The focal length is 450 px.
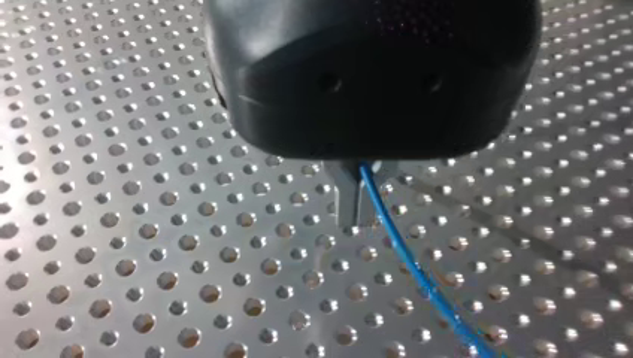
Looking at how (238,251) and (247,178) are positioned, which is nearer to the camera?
(238,251)

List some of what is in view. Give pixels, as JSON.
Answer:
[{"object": "thin blue cable", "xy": [409, 261]}]

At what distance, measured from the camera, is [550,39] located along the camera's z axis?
0.322 m

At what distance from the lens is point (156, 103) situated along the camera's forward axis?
268 mm

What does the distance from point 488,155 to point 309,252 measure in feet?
0.385

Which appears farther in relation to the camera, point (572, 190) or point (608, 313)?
point (572, 190)

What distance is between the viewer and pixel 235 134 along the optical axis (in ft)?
0.831

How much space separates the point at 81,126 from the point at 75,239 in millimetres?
78

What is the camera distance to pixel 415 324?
194 millimetres

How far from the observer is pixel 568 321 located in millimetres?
198

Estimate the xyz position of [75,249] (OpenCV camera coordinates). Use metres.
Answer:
(-0.112, 0.026, 0.206)

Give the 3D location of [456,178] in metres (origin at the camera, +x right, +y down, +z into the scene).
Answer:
(0.072, -0.008, 0.242)

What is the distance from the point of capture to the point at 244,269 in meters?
0.205

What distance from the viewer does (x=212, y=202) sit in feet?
0.741

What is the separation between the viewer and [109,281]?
199mm

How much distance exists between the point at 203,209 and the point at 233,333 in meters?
0.066

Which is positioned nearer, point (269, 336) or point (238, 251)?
point (269, 336)

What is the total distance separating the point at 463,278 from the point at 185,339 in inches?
4.89
